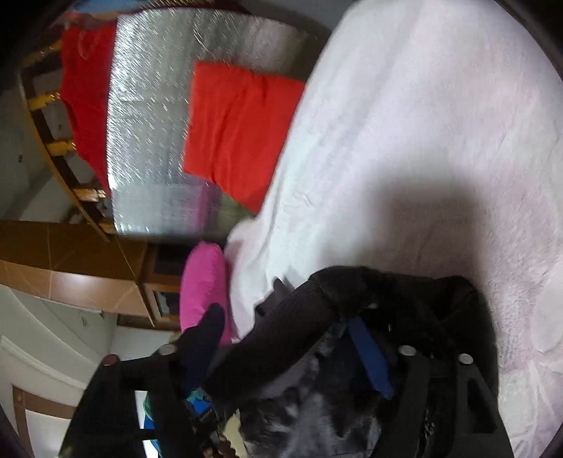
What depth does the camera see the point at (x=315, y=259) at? 266 mm
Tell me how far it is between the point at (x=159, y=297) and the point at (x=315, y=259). 951 mm
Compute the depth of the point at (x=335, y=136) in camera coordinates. 235 mm
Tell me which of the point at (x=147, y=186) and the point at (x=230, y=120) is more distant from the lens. The point at (x=147, y=186)
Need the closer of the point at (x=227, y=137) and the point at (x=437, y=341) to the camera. The point at (x=437, y=341)
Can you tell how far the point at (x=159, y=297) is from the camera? 917 mm
